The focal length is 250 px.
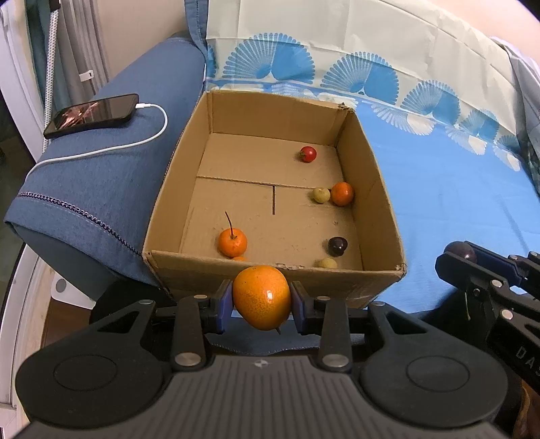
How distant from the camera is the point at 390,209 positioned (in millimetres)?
286

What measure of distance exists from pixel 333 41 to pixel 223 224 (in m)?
0.627

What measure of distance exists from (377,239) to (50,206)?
407 mm

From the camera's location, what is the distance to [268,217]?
0.390 metres

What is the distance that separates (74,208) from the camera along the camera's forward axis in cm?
21.9

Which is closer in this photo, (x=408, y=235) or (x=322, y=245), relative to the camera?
(x=322, y=245)

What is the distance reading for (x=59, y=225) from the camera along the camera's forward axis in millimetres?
203

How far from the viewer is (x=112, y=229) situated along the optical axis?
251 mm

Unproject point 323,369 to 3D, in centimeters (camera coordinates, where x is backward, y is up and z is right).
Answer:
(-5.7, -3.8, 1.6)

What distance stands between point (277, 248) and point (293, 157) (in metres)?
0.201

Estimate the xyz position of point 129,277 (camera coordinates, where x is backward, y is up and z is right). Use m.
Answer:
(-0.263, -0.061, -0.159)

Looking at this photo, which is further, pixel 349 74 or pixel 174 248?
pixel 349 74

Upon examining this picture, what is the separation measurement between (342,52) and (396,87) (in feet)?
0.731

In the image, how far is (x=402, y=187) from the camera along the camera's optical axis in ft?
1.625

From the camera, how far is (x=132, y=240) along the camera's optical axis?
11.27 inches

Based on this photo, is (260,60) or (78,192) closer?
(78,192)

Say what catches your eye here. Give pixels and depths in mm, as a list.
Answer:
- box (176, 189): 314 mm
- armrest (101, 169): 259 mm

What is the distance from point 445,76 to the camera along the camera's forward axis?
586 millimetres
